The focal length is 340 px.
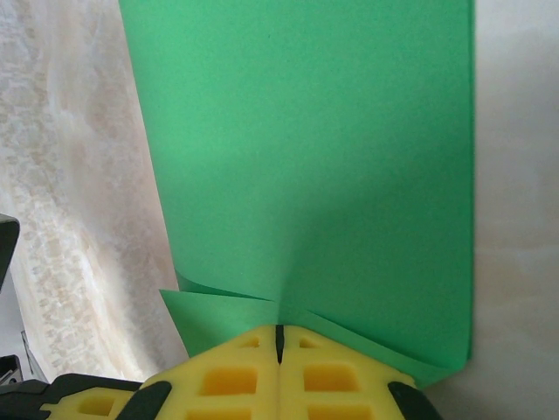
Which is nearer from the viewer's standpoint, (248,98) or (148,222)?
(248,98)

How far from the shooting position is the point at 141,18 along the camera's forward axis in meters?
0.10

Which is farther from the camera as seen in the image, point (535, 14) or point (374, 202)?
point (374, 202)

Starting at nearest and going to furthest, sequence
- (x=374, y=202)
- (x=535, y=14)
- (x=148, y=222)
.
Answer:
(x=535, y=14), (x=374, y=202), (x=148, y=222)

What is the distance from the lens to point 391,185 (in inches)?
2.53

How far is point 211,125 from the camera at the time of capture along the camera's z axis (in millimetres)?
95

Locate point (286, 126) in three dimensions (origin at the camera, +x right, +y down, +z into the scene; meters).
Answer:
(0.001, -0.020, 0.078)

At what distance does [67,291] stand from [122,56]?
214 millimetres

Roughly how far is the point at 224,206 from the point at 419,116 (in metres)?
0.06

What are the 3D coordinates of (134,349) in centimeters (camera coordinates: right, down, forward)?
(-7.9, 7.4, 18.6)

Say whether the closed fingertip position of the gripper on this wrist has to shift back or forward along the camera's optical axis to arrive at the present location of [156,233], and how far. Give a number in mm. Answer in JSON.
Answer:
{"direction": "forward", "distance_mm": 44}

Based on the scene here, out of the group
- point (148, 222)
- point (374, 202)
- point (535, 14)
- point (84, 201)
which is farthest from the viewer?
point (84, 201)

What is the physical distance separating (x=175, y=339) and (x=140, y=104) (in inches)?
3.80

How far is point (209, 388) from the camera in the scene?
0.228 feet

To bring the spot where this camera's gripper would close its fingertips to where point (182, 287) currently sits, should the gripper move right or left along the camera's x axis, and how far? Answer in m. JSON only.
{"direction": "left", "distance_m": 0.037}

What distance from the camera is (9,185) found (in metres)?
0.35

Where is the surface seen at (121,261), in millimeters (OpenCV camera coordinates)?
(-79, 24, 171)

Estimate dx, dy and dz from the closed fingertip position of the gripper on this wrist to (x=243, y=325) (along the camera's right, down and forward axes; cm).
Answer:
(-1.2, -0.1, 1.3)

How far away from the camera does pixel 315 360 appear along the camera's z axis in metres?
0.07

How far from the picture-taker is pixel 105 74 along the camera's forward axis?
140 mm

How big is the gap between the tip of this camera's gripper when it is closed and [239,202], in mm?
40

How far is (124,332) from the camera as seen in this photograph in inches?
7.54

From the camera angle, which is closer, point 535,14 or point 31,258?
point 535,14

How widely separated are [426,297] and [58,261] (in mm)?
283

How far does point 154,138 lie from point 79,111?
0.08 m

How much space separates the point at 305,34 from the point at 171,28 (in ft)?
0.15

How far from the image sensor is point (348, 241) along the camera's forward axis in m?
0.07
